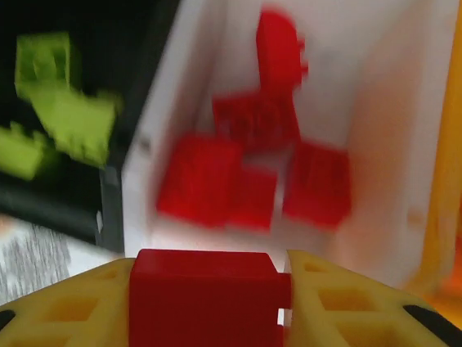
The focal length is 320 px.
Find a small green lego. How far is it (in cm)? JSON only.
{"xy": [19, 155], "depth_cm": 18.1}
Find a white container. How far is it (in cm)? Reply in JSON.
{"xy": [375, 15], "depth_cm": 17.1}
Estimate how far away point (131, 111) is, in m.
0.14
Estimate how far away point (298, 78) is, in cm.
18.6
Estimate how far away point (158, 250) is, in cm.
8.7
